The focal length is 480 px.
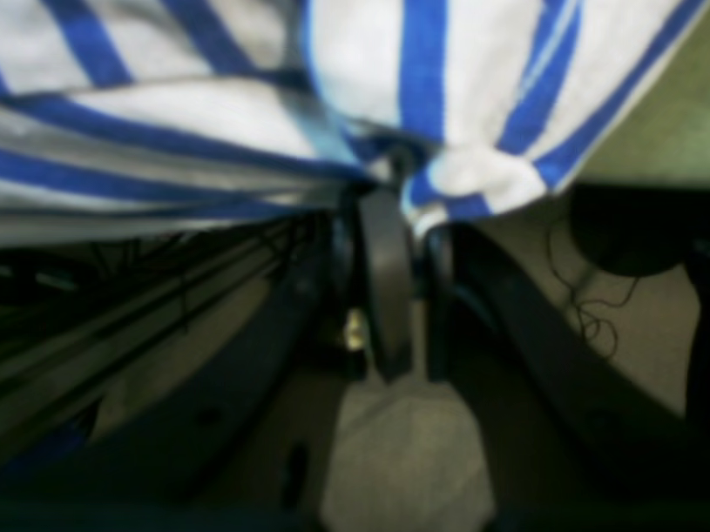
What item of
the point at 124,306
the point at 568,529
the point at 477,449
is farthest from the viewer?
the point at 477,449

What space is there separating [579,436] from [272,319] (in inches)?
1.89

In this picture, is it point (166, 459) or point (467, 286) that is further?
point (467, 286)

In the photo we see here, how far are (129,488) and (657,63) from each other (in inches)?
3.69

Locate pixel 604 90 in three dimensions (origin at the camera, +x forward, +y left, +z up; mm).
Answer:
(70, -39, 28)

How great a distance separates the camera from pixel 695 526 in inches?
1.38

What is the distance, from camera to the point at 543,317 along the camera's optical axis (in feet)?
0.24

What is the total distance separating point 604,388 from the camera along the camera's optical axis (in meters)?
0.06

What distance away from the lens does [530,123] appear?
0.07 metres

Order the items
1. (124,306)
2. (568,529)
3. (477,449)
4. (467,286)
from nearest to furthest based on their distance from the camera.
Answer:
1. (568,529)
2. (467,286)
3. (124,306)
4. (477,449)

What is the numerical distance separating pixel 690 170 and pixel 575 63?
0.100 ft

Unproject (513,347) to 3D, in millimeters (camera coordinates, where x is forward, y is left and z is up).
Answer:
(68, -23, -12)

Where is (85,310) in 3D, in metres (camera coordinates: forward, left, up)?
(0.357, 0.185, -0.030)

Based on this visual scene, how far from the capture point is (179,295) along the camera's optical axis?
45.8 cm

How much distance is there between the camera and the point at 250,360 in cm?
7.1

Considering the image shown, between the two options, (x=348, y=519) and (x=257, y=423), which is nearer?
(x=257, y=423)

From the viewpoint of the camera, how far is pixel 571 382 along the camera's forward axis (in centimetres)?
6.1

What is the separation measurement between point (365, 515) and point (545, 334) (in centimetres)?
104.5

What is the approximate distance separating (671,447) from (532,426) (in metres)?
0.02

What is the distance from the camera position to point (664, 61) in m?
0.07

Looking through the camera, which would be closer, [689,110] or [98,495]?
[98,495]

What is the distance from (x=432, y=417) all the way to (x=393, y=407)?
78 millimetres

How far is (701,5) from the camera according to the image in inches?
2.74
